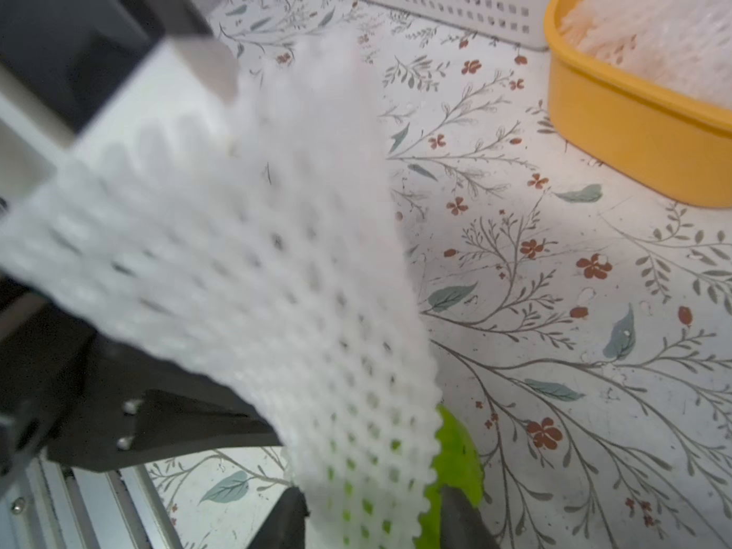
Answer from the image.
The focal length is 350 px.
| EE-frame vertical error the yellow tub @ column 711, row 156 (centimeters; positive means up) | +7.3 |
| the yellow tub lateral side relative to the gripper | right |
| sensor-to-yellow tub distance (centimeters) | 17.1 |
